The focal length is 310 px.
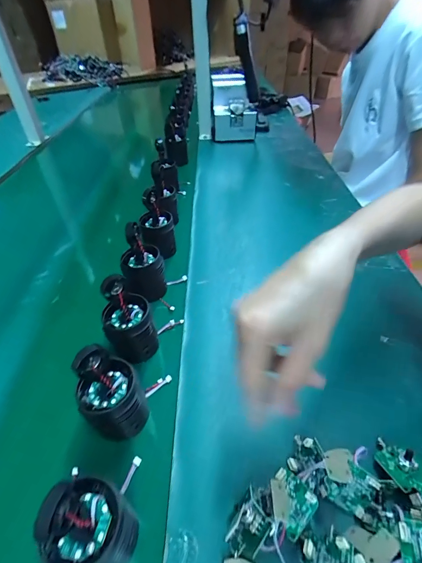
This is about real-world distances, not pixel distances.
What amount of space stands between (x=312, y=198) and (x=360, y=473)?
53.1 cm

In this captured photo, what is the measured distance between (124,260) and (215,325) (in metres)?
0.157

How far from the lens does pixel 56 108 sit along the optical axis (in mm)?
1487

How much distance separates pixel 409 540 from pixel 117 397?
0.243m

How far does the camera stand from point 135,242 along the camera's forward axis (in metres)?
0.400

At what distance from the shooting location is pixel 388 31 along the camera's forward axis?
2.188ft

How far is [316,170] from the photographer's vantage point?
75.1 centimetres

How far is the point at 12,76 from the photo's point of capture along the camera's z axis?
895 millimetres

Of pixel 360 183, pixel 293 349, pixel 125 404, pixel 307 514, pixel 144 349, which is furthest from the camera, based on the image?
pixel 360 183

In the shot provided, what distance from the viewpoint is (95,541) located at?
0.204 m

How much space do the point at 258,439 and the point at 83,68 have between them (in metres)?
2.171

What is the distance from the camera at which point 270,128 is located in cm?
100.8

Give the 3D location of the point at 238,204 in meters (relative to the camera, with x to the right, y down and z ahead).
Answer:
(0.056, -0.159, 0.635)

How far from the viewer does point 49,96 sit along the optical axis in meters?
1.495

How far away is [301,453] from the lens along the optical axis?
10.74 inches

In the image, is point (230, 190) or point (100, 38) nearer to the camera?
point (230, 190)

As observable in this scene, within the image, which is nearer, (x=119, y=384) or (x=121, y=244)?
(x=119, y=384)

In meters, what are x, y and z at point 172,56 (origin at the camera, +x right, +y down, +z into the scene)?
(-0.279, -1.649, 2.243)

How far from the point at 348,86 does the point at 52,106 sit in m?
1.372

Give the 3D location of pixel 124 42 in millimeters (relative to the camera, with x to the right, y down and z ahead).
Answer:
(-622, -1711, 2191)

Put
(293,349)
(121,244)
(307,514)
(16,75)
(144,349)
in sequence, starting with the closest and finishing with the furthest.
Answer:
(293,349), (307,514), (144,349), (16,75), (121,244)

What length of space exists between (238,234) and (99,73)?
1782mm

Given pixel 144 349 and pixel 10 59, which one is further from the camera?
pixel 10 59
